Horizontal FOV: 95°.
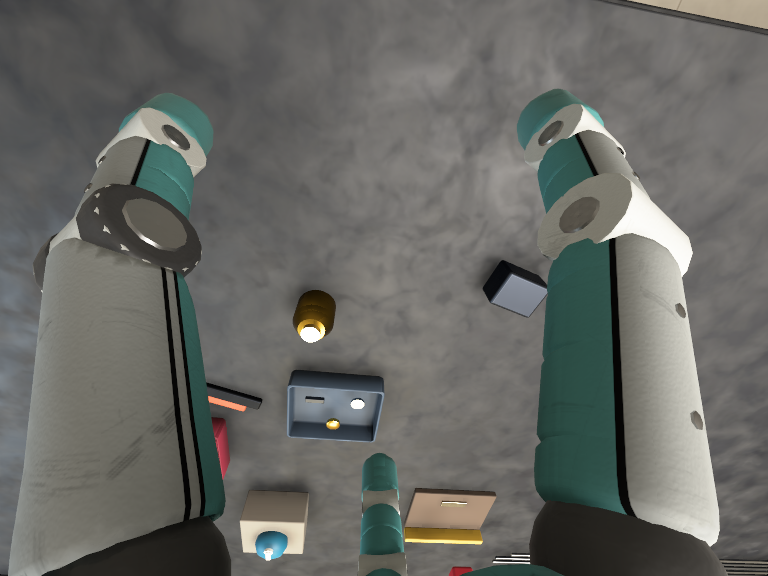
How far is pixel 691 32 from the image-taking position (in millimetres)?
264

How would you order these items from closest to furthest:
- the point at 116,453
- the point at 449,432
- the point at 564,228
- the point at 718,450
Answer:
the point at 116,453 → the point at 564,228 → the point at 449,432 → the point at 718,450

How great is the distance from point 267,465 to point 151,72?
0.479 meters

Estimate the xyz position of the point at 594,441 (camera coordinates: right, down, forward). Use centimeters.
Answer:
(2.4, 1.8, 4.1)

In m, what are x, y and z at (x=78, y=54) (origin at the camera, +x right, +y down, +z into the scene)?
(-0.222, -0.170, 0.257)

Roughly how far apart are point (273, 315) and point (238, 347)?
62mm

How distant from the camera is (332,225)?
12.95 inches

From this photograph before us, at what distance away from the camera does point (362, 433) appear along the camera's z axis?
17.84 inches

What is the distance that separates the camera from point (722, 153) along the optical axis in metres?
0.309

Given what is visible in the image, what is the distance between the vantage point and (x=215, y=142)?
290 millimetres

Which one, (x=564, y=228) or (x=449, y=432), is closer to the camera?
(x=564, y=228)

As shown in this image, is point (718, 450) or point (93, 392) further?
point (718, 450)

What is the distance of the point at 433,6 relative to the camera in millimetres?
251

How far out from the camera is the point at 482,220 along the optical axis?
33.2 cm

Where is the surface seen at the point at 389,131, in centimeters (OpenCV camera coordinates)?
(0.5, -12.9, 29.0)

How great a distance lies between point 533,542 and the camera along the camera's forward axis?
0.042 meters

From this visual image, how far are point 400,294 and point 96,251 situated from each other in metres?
0.324

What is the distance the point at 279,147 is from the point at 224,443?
14.68 inches

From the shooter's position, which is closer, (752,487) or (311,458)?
(311,458)

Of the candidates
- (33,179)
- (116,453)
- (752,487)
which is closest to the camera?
(116,453)

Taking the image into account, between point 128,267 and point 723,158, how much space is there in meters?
0.439

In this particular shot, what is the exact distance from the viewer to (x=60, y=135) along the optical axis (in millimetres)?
283

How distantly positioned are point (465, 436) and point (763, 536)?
0.683 metres
